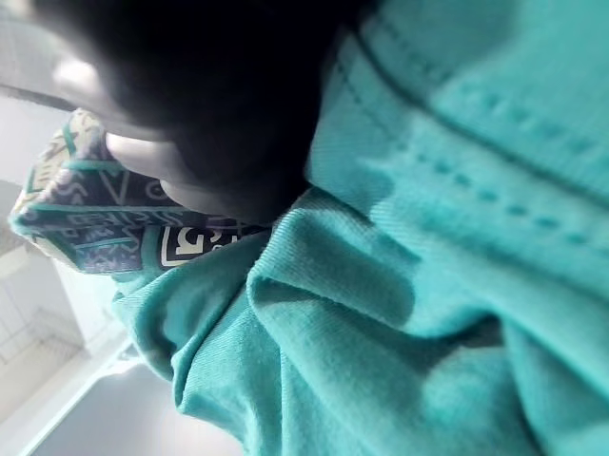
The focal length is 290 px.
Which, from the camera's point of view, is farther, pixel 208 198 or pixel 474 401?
pixel 208 198

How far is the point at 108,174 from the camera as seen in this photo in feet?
0.273

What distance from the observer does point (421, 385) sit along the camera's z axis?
0.159ft

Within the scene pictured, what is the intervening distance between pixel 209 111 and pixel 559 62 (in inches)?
1.93

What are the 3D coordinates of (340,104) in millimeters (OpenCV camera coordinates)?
(7, -22, 47)

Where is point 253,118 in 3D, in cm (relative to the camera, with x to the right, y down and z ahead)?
(-0.8, -2.4, 5.6)

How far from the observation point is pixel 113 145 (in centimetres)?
6.1

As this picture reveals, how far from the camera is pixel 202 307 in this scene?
0.286 ft

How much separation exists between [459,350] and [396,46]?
0.049 metres

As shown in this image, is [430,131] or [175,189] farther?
[175,189]

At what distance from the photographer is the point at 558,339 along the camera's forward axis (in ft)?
0.120

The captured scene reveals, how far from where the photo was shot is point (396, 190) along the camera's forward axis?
0.152ft

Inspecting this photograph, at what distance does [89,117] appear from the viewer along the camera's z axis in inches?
3.10

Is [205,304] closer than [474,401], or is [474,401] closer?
[474,401]

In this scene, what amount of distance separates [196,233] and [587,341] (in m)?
0.098

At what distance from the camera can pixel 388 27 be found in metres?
0.040

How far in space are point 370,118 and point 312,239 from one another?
0.024 meters

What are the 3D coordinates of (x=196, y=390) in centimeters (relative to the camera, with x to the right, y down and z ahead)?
(-2.8, 4.2, 7.9)

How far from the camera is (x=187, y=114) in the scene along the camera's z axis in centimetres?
5.0

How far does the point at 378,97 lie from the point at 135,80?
0.037m

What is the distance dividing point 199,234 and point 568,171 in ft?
0.310
